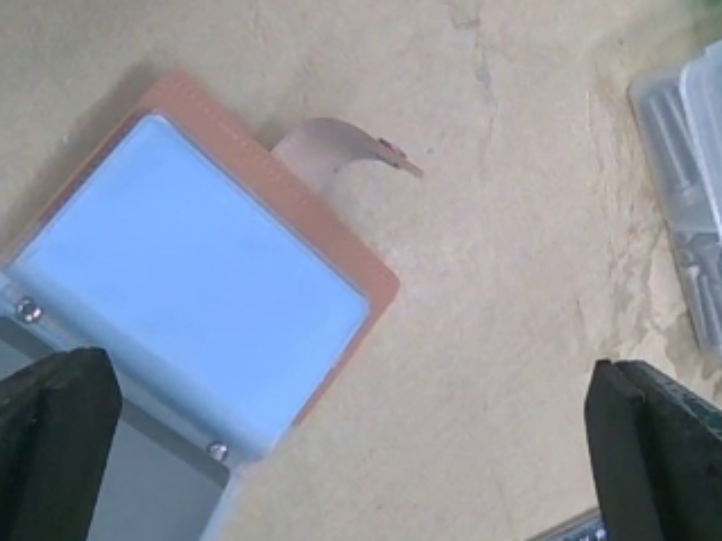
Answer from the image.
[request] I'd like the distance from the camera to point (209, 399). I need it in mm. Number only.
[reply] 295
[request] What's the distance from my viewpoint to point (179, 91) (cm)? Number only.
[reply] 29.1
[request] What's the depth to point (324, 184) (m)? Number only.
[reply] 0.324
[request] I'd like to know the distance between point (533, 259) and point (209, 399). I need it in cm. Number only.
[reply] 14.2
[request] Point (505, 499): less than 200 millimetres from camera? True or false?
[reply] False
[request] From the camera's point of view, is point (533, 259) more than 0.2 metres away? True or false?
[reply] True
